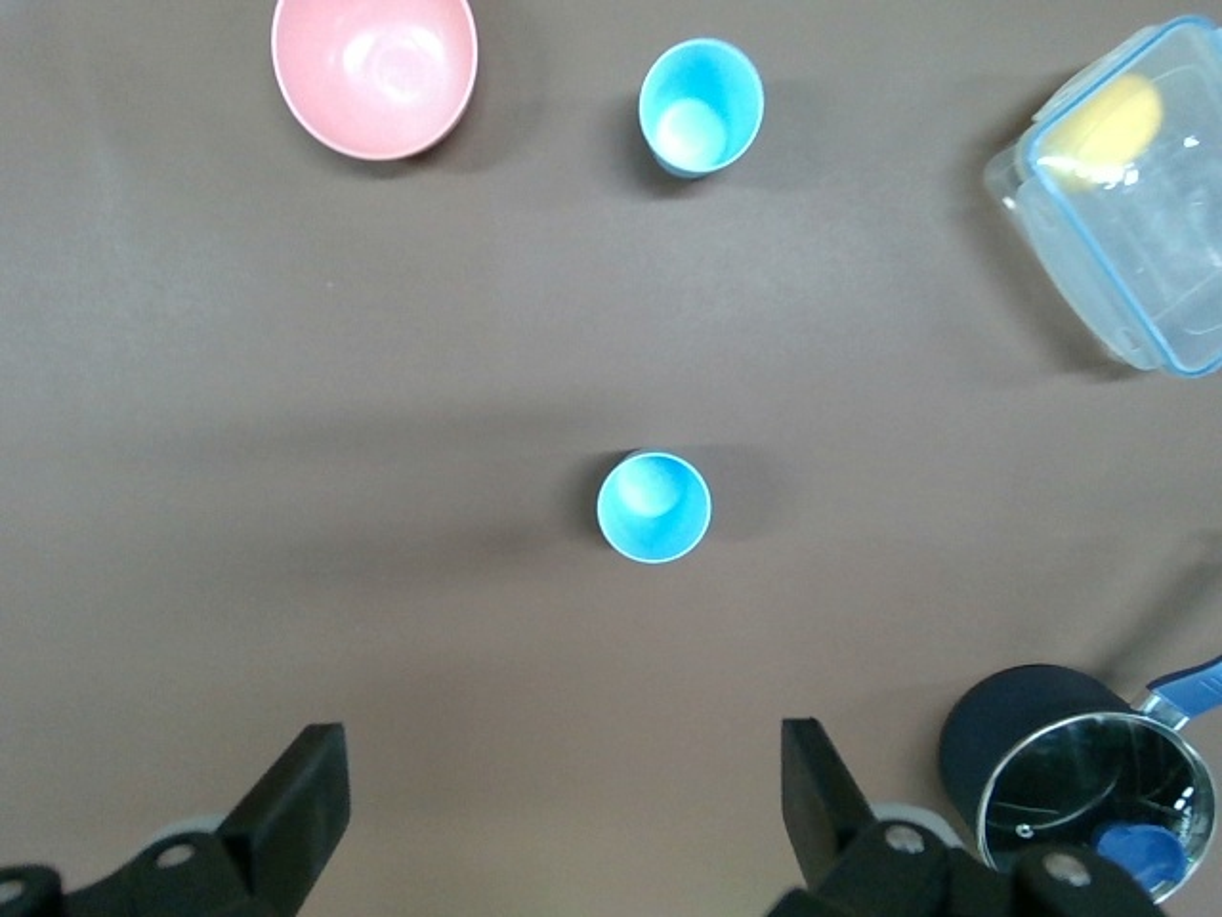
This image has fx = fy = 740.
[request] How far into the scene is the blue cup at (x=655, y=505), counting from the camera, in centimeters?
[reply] about 57.5 cm
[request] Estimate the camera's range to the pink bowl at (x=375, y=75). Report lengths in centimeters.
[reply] about 50.8 cm
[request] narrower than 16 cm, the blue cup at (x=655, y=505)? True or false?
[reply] true
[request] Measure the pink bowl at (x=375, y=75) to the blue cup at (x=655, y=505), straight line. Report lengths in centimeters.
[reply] about 36.6 cm
